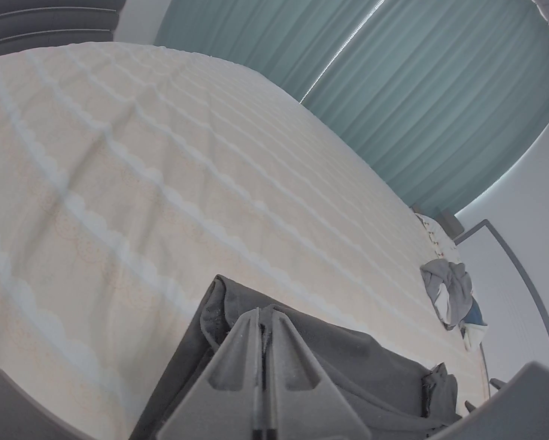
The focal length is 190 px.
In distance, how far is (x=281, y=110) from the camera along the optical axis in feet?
2.132

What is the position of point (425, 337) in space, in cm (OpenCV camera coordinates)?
(34.0, 26.2, 33.0)

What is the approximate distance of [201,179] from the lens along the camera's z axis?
21.7cm

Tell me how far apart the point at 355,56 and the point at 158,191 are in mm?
1651

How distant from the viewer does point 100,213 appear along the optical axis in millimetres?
124

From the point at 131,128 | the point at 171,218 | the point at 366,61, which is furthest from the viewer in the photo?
the point at 366,61

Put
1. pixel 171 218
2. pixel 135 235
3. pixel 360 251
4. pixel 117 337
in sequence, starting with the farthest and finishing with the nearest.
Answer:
1. pixel 360 251
2. pixel 171 218
3. pixel 135 235
4. pixel 117 337

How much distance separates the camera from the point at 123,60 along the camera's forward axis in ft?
0.864

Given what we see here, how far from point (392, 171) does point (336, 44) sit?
1091mm

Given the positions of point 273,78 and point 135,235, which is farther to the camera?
point 273,78

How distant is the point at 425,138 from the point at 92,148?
1880 mm

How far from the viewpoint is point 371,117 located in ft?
4.297

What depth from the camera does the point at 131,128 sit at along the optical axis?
19.1 cm

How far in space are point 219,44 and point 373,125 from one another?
1.475 metres

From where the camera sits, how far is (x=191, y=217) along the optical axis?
0.180m

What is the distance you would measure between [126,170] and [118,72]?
0.885 ft

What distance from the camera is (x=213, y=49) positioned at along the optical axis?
4.290 ft

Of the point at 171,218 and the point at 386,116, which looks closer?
the point at 171,218

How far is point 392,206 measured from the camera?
0.821 m

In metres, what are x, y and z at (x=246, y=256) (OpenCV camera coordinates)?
(-0.028, 0.037, 0.194)

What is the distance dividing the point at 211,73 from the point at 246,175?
46.9cm

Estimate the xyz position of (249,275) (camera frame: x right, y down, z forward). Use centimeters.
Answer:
(-2.4, 5.4, 18.3)

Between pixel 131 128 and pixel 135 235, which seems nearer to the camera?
pixel 135 235
